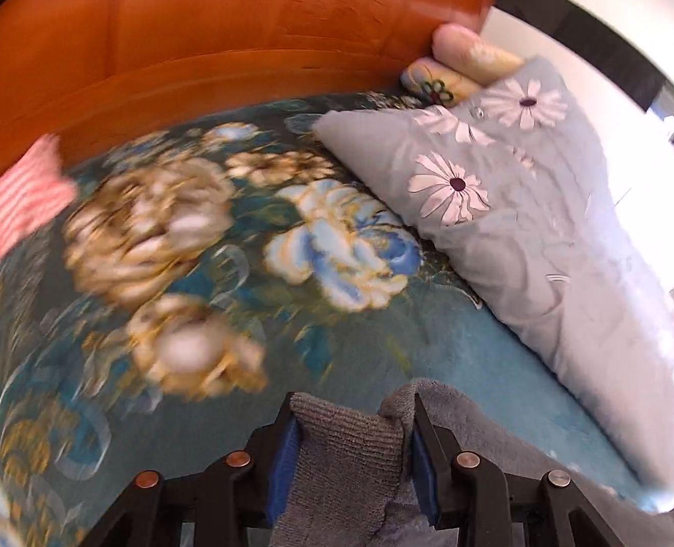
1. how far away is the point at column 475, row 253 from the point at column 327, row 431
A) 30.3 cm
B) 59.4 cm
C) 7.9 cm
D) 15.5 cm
A) 30.3 cm
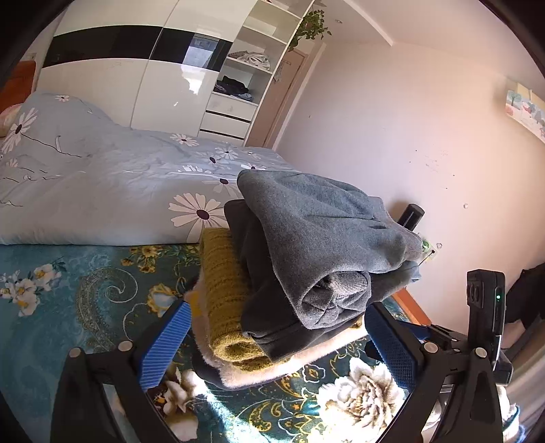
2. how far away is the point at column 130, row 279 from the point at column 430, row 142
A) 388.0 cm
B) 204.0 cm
B) 204.0 cm
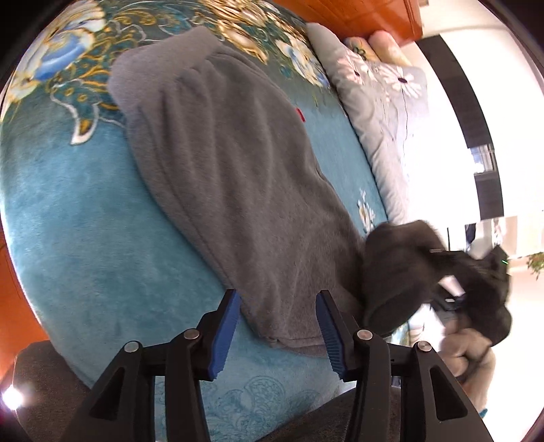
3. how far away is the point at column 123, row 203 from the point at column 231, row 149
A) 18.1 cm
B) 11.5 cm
B) 11.5 cm
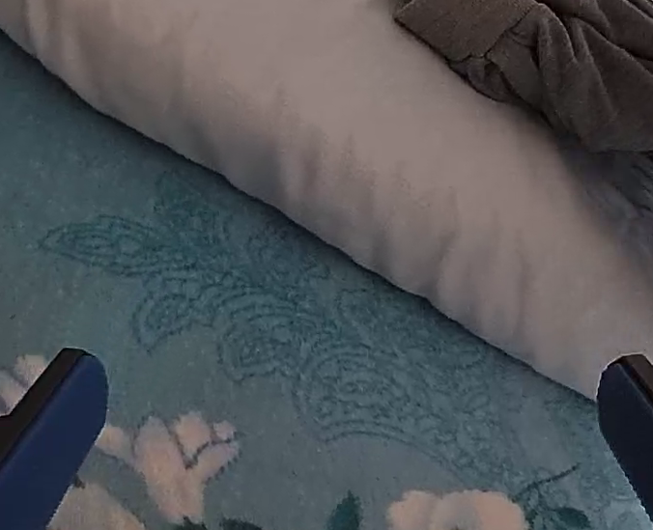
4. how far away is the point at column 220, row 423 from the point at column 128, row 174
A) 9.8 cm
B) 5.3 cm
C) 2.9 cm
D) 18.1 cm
A) 9.8 cm
